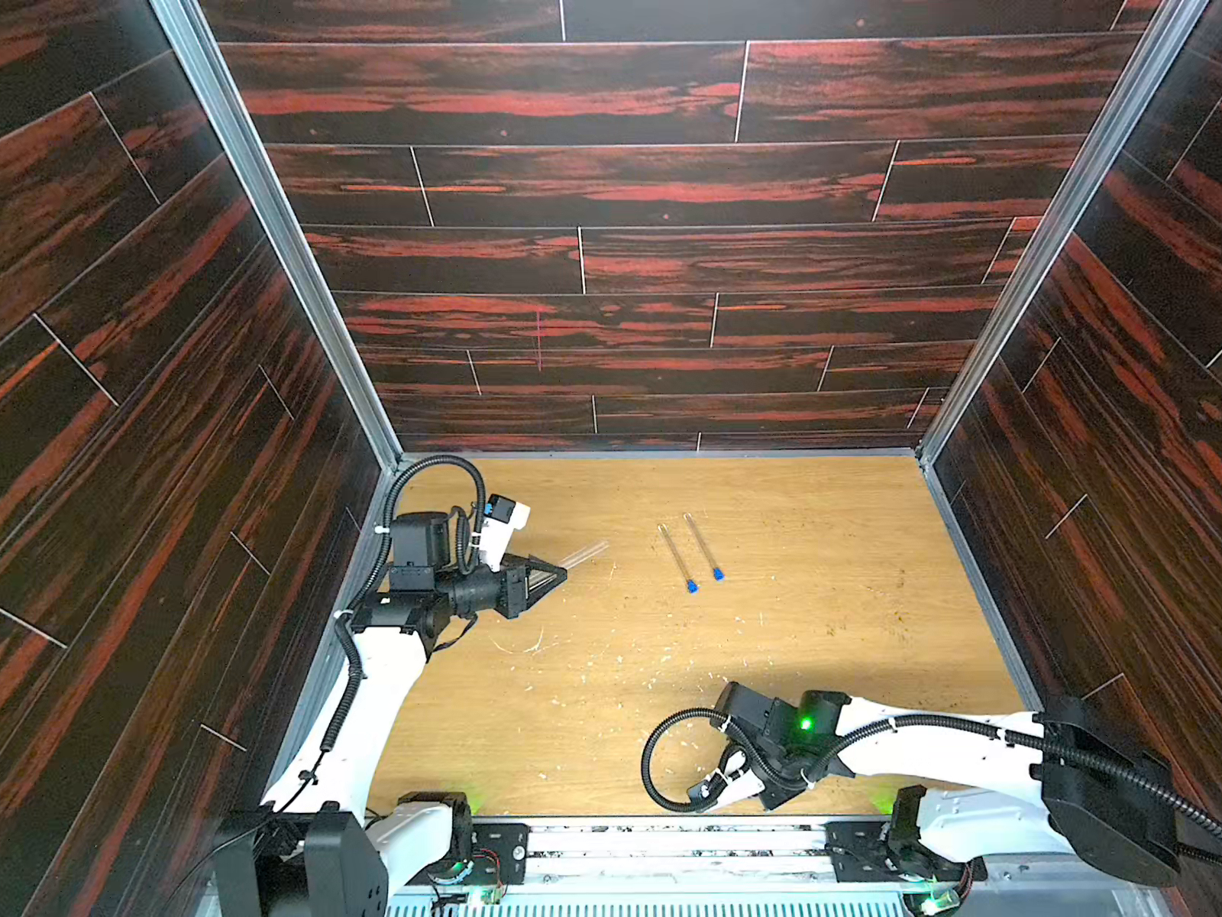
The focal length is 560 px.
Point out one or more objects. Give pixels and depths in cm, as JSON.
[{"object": "clear glass test tube", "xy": [687, 518], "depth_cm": 110.1}, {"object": "clear test tube", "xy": [662, 529], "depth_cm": 108.2}]
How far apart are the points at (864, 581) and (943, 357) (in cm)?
45.6
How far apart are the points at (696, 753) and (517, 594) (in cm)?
38.7
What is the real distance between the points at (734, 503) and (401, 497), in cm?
68.1
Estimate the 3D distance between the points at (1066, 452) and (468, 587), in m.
0.891
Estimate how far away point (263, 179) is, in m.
0.798
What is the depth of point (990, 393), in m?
1.045
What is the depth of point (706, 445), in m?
1.236
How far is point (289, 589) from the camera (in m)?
0.902
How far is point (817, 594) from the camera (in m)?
1.002
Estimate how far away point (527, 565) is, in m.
0.698
